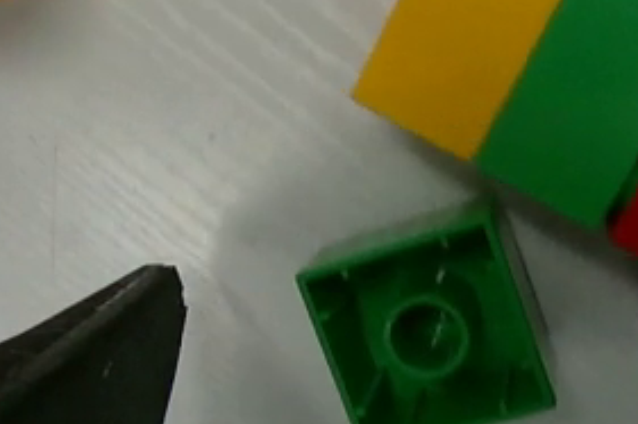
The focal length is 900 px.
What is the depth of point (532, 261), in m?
0.153
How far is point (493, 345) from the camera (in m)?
0.137
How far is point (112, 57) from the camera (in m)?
0.158
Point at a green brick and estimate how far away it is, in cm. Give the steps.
Pixel: (425, 314)
Opposite edges: (331, 363), (531, 296)
Span in pixels = sqrt((531 - 331)**2 + (363 - 296)**2) = 211 px
Real span ~ 3.2 cm
Depth = focal length * real span / span in pixels = 900 * 3.2 / 211 = 13.6 cm
